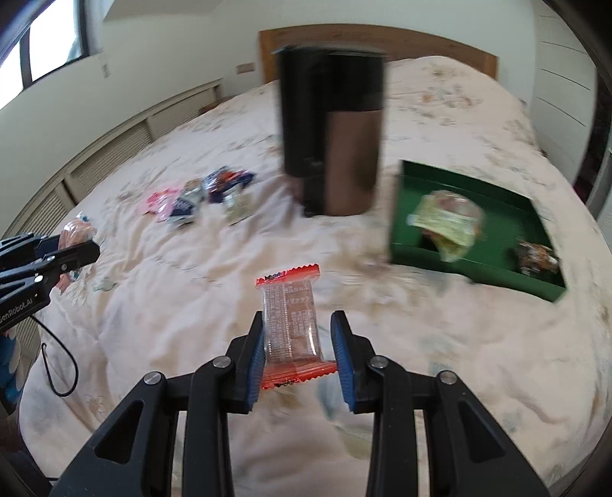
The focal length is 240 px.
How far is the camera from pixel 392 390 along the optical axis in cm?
6.1

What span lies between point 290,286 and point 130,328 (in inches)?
9.55

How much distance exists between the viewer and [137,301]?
9.93 inches

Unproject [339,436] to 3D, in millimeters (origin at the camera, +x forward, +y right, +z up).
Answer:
(151, 33, -150)

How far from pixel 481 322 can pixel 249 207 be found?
0.343 meters

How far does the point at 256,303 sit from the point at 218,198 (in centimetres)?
20.9

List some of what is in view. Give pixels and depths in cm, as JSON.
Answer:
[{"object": "red-edged wafer packet", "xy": [290, 325], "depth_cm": 10.3}]

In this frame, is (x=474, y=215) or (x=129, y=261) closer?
(x=474, y=215)

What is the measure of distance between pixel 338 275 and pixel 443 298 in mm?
122

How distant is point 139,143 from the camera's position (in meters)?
1.115

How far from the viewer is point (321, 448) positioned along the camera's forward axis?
146mm

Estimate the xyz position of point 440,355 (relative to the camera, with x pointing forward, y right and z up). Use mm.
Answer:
(179, 133, -94)

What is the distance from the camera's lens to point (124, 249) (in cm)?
31.7

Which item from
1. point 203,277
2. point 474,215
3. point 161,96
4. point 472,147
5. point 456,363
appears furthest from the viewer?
point 161,96

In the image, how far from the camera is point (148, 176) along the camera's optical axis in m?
0.483

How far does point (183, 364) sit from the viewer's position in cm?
19.9

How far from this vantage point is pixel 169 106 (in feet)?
3.984

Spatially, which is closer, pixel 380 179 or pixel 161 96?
pixel 380 179
